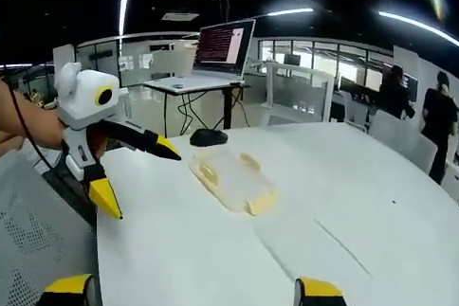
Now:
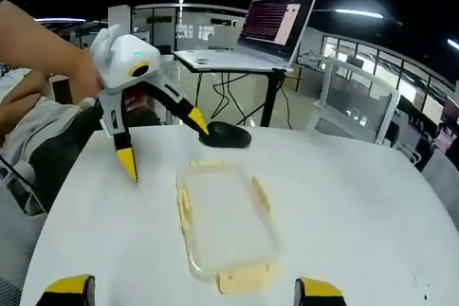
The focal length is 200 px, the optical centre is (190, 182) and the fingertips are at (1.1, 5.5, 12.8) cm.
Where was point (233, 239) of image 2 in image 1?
[244, 188]
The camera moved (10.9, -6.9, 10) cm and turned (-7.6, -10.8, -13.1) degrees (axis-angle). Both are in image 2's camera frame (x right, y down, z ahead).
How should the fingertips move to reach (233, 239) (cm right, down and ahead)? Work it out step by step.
Match in image 1: (244, 188)
Lens distortion: small
Without the rotation = (244, 188) rotated by (7.6, 10.8, 13.1) degrees = (287, 179)
Disparity in y = 179 − 239 = -60 px
Pixels from centre = 179 − 182 = -3 px
Depth = (focal length × move down − pixels from centre × move ahead) ÷ disparity = (200 × (-6.9) − (-3) × 10) ÷ (-60) = (-1380 − (-30)) ÷ (-60) = -1350 ÷ (-60) = 22.5 cm
Right of the camera ≈ 5.1 cm
Down from the camera ≈ 6.7 cm
Offset = (right, down, depth) − fingertips = (5.1, 6.7, 22.5) − (1.1, 5.5, 12.8) = (4.0, 1.2, 9.7) cm
Between the fingers? no
